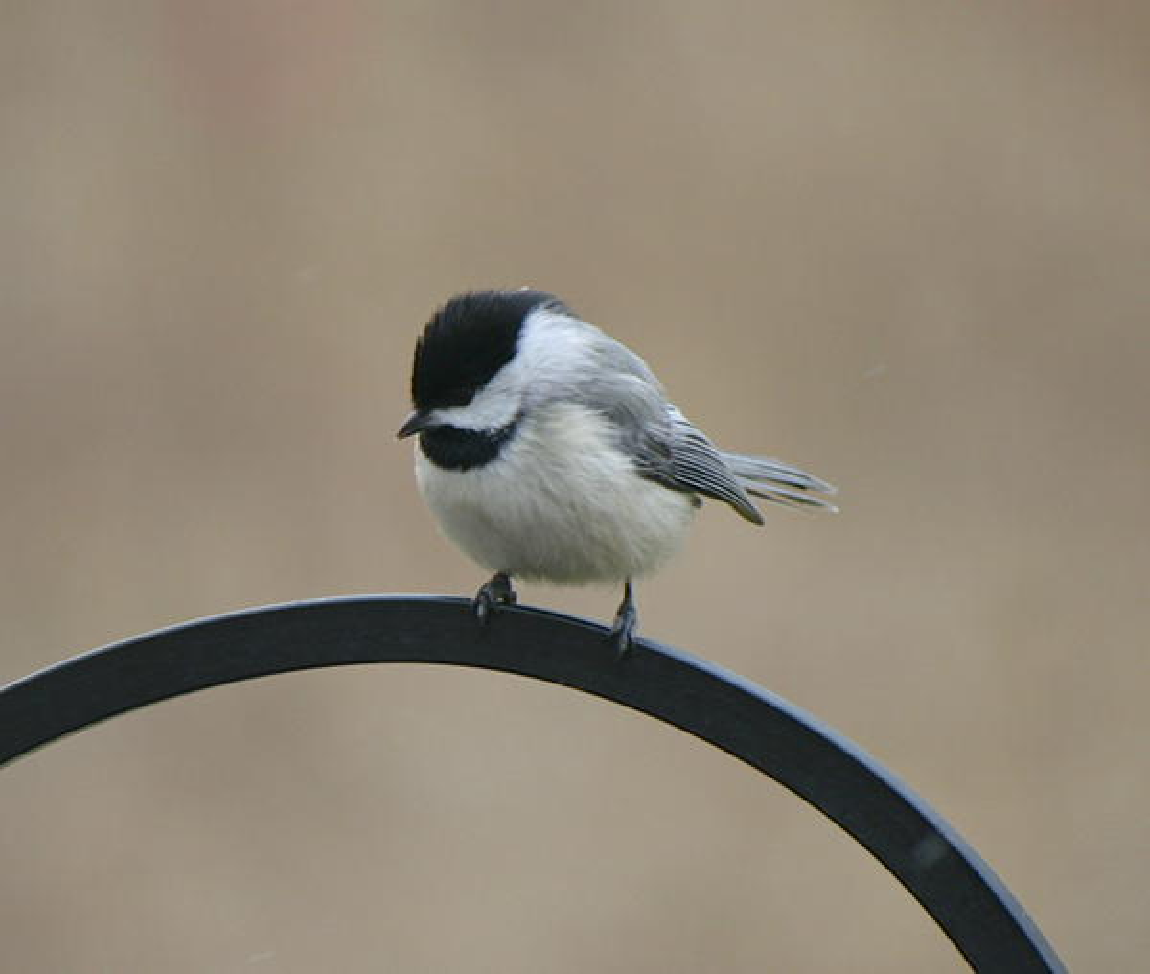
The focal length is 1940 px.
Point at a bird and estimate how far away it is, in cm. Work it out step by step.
Pixel: (566, 453)
Opposite edges: (413, 369), (830, 507)
Size in pixels = √((830 − 413)² + (507 − 369)²) = 439 px
True size ≈ 9.0 cm
Distance from the camera = focal length × true size ÷ size in pixels = 1940 × 9.0 ÷ 439 = 39.8 cm
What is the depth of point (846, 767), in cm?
30.9
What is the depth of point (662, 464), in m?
0.422
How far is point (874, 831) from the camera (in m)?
0.309
